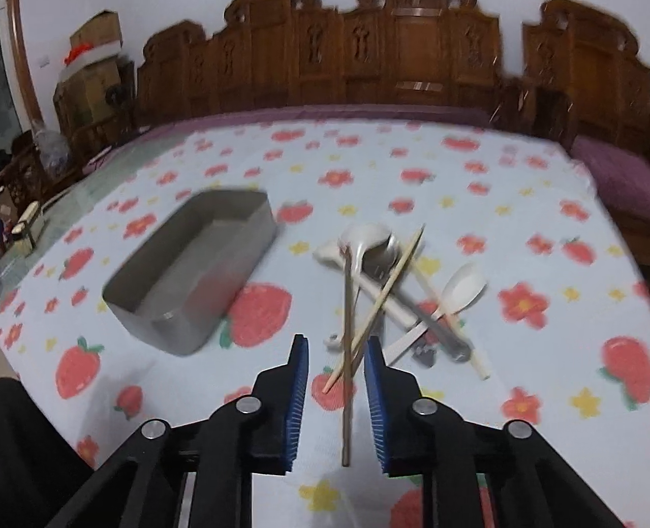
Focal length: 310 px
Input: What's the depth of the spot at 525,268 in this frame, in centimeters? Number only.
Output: 29.4
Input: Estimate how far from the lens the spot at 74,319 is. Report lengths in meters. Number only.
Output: 0.315
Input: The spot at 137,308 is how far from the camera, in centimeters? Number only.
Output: 31.5
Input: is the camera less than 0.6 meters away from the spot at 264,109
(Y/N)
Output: N
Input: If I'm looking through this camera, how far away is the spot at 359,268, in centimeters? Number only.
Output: 30.8
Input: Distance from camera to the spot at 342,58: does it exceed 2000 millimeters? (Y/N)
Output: N
